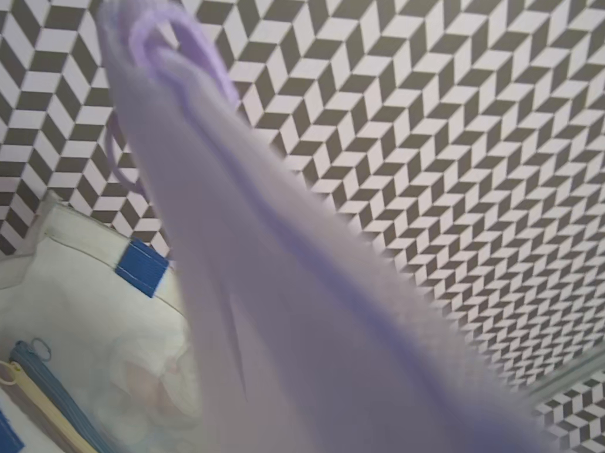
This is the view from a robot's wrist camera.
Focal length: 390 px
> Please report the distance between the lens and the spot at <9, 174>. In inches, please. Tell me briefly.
About 15.4 in.
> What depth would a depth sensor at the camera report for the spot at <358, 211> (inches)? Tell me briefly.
Estimated at 21.3 in.
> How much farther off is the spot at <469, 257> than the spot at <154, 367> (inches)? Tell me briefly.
Approximately 11.0 in.
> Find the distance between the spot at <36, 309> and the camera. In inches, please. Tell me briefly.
Roughly 12.0 in.
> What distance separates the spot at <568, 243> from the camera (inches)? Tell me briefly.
Estimated at 26.3 in.
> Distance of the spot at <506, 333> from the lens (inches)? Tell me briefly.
About 30.2 in from the camera.
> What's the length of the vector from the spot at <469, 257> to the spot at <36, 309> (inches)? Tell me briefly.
That's roughly 22.8 in.
